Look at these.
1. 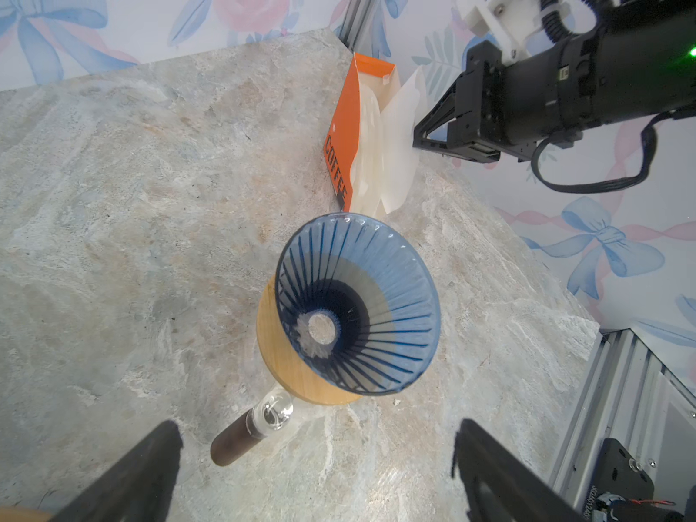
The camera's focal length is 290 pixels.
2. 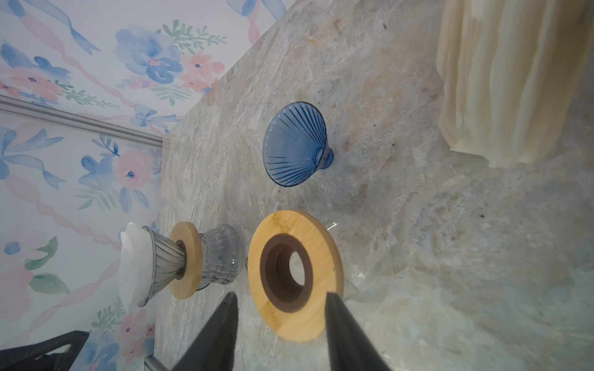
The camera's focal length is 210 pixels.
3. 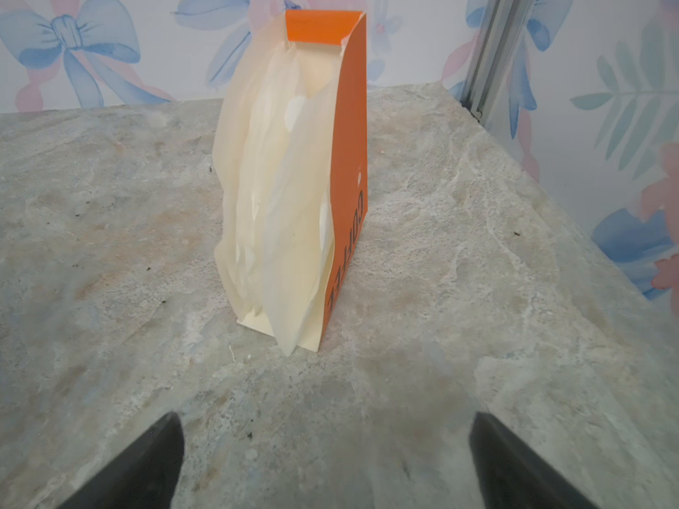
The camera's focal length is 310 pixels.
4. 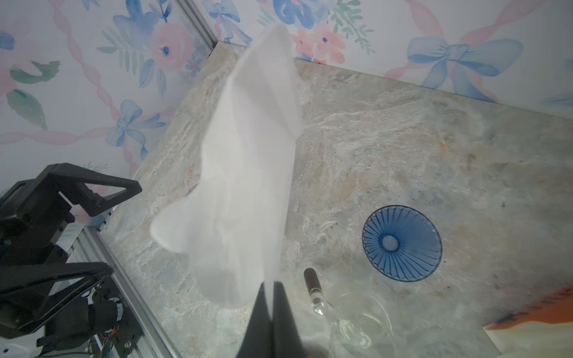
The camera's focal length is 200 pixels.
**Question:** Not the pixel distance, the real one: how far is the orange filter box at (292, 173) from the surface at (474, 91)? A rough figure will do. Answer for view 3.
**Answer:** 402 millimeters

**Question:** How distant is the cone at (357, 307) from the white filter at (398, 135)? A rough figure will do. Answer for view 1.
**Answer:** 213 millimeters

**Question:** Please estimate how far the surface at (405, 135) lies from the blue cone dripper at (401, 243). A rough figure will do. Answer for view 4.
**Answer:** 200 millimeters

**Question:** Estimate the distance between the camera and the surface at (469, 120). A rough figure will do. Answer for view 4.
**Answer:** 357 millimeters

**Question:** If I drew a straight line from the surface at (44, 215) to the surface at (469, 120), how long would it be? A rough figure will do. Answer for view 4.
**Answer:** 617 millimeters

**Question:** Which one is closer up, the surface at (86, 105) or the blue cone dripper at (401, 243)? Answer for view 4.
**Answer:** the blue cone dripper at (401, 243)

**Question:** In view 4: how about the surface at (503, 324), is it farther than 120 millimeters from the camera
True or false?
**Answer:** true

